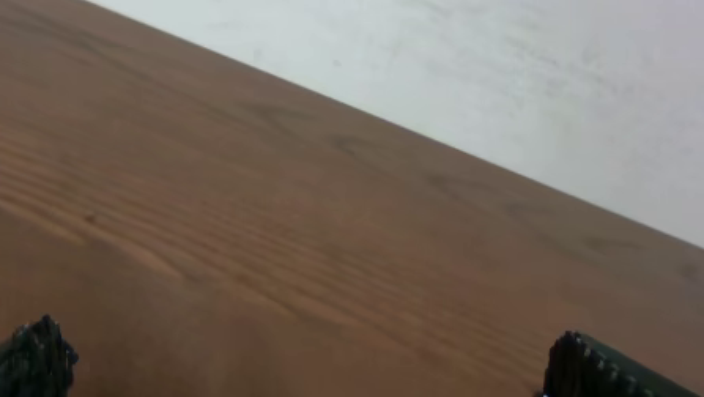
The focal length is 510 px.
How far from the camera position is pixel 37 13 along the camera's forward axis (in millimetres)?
472

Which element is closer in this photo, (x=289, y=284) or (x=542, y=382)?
(x=289, y=284)

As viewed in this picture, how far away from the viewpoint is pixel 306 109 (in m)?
0.555

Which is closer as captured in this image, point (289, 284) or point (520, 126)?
point (289, 284)

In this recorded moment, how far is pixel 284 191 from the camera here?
0.418 meters

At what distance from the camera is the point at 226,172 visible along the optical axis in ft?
1.329

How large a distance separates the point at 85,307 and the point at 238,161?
7.58 inches

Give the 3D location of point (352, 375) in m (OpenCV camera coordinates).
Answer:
(-0.001, 0.104, 0.305)

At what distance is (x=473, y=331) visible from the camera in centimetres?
38.5

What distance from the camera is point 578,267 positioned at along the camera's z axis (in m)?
0.537

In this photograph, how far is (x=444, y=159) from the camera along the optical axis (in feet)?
1.976

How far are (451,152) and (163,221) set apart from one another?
0.392 metres

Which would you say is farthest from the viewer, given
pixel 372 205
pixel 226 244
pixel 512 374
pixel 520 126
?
pixel 520 126

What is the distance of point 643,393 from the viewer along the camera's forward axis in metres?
0.076

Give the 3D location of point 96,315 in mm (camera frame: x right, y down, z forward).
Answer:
(-134, 62, 260)

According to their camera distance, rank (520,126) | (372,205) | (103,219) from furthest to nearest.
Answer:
(520,126) > (372,205) > (103,219)

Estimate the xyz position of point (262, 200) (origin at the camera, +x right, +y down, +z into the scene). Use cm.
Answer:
(-7.1, 0.2, 39.6)

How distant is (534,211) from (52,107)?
19.48 inches

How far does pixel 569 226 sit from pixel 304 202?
0.341 meters

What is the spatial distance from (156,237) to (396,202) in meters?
0.232

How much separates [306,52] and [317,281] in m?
0.319

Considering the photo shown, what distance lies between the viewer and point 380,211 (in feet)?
1.499

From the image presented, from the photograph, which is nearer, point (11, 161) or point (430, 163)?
point (11, 161)
